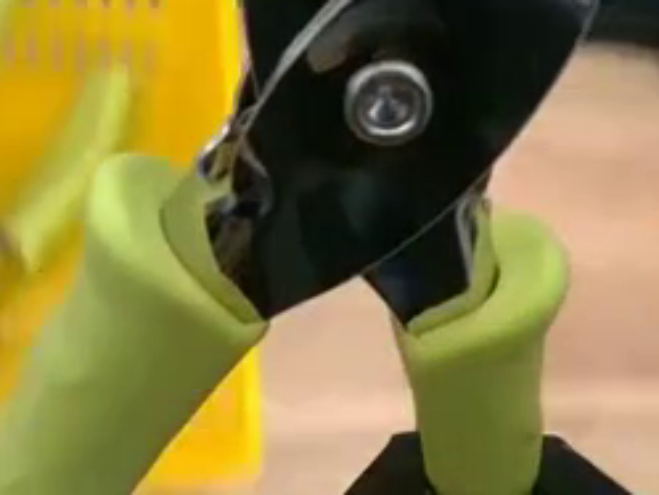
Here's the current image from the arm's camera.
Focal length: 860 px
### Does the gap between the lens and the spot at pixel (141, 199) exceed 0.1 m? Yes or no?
No

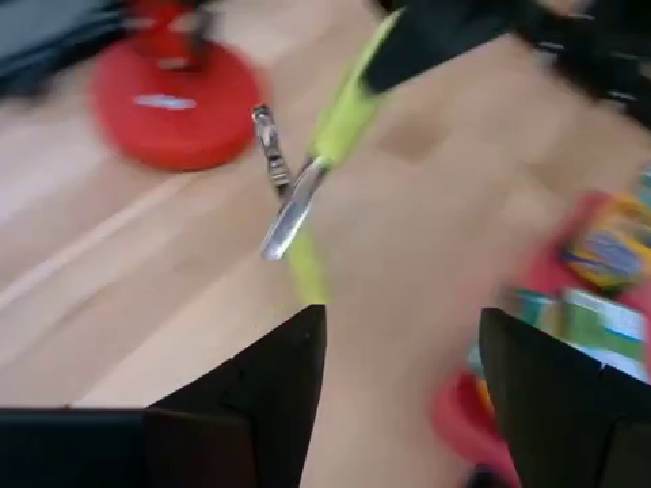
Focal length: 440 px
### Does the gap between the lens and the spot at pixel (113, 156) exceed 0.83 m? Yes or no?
No

